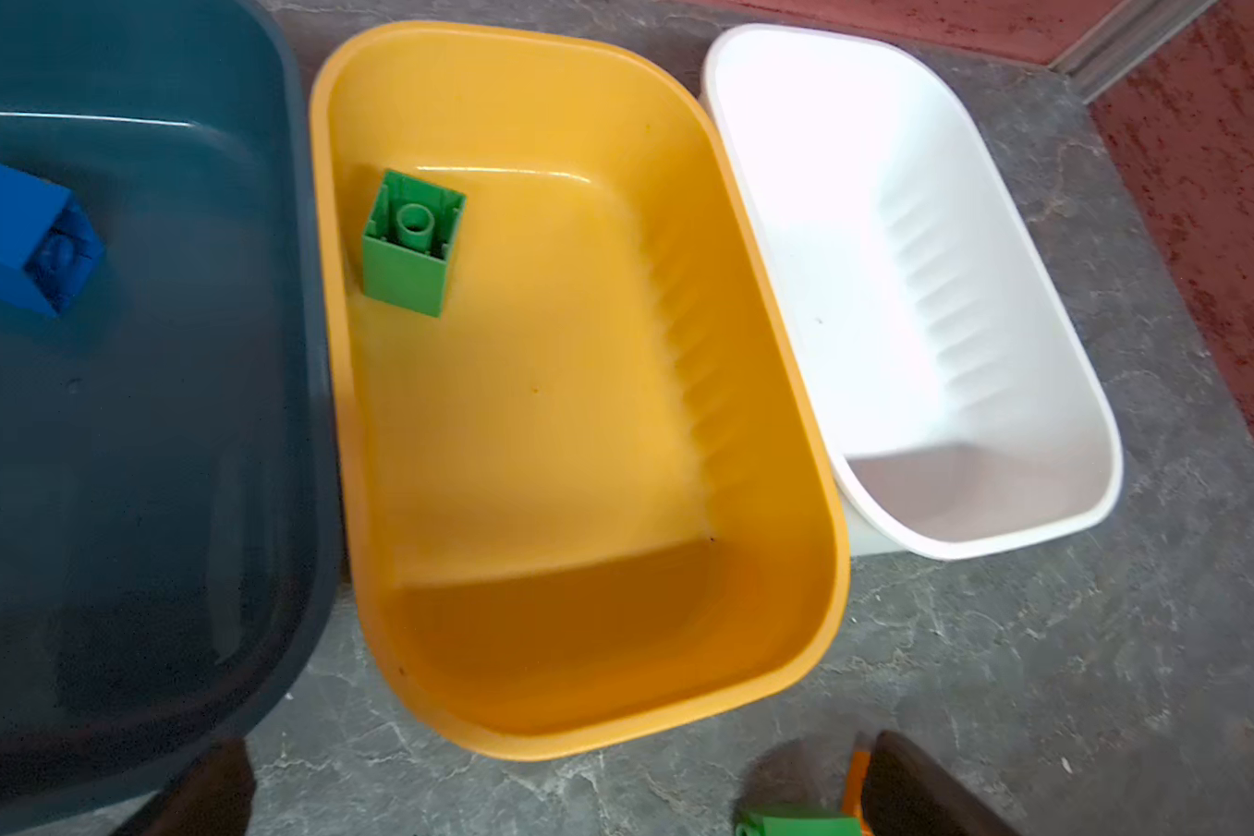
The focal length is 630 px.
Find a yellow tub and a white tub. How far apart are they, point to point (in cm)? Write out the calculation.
Yellow tub: pixel (541, 442), depth ≈ 26.2 cm
White tub: pixel (924, 296), depth ≈ 35.2 cm
Offset across the image ≈ 22.6 cm
Depth offset = 35.2 - 26.2 = 9.0 cm
Total distance = √(offset across the image² + depth offset²) = √(22.6² + 9.0²) = 24.3 cm
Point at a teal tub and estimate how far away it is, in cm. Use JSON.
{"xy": [12, 488], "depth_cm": 20.2}
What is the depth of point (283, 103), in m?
0.214
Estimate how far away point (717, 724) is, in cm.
24.7
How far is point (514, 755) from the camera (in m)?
0.162
